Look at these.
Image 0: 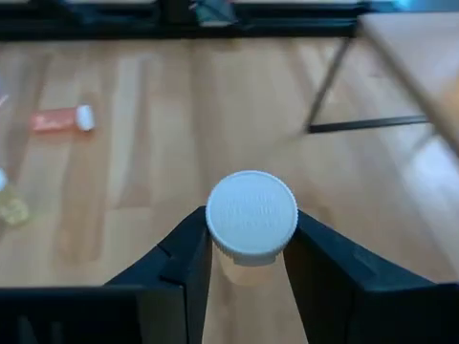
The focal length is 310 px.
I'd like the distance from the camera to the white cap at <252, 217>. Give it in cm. 8.8 cm
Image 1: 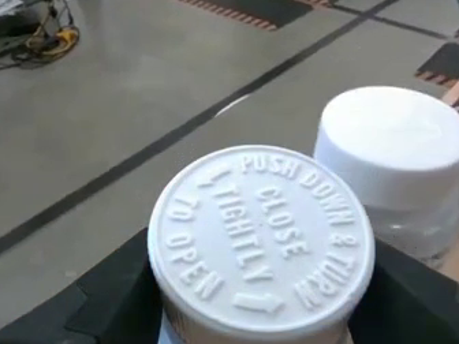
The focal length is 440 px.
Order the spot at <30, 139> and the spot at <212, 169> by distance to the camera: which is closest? The spot at <212, 169>
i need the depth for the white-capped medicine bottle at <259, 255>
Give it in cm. 7.4 cm
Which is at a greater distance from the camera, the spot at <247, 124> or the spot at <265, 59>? The spot at <265, 59>
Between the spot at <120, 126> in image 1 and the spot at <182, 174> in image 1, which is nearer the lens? The spot at <182, 174> in image 1
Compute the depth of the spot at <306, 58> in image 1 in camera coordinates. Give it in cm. 243.4 cm
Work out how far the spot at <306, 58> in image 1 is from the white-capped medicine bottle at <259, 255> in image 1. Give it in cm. 247.9 cm
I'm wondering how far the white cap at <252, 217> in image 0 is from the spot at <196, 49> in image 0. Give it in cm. 41.3 cm
